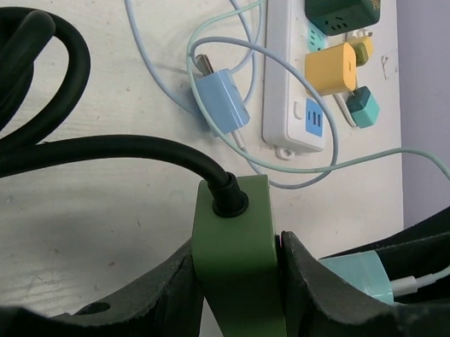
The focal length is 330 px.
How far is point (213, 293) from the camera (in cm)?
11.8
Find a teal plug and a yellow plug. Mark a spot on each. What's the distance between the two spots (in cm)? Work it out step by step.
Teal plug: at (363, 106), depth ≈ 45.0 cm
Yellow plug: at (330, 67), depth ≈ 30.7 cm
Difference across the image ≈ 7.3 cm
Depth difference = 45.0 − 30.7 = 14.3 cm
Straight-line distance = √(difference across the image² + depth difference²) = √(7.3² + 14.3²) = 16.1 cm
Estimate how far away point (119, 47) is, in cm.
20.6
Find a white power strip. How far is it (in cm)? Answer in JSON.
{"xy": [293, 125], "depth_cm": 30.6}
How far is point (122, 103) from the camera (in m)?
0.207
